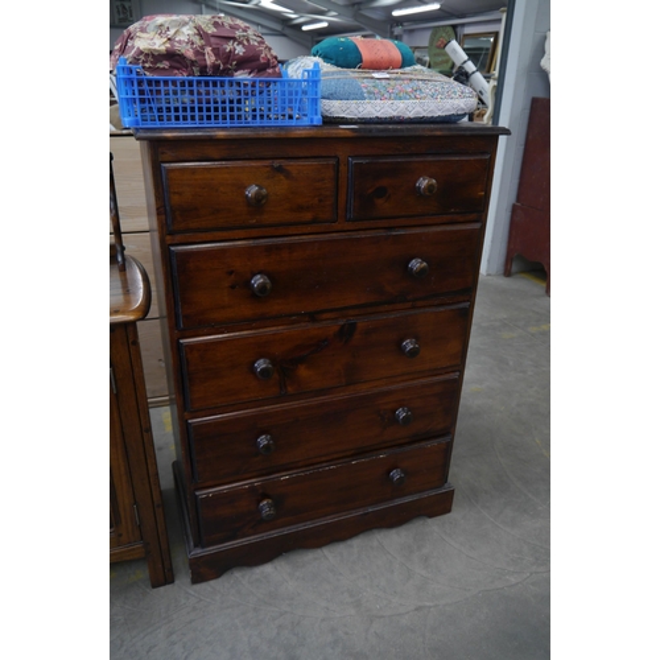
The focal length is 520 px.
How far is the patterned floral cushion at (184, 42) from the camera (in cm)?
108.3
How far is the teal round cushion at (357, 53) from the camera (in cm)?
136.0
